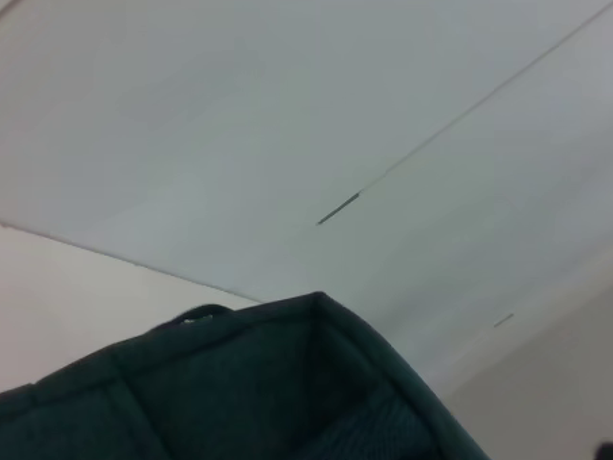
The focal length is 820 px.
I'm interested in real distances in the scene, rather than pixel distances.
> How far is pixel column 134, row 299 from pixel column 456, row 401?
~121.2 centimetres
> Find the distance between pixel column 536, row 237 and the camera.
~104.6 centimetres
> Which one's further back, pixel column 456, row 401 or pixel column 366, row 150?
Pixel column 456, row 401
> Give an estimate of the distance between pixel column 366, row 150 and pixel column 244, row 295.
~20.1 centimetres
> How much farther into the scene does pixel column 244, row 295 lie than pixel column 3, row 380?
~34.6 centimetres
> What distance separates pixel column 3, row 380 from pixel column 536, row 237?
~78.1 centimetres
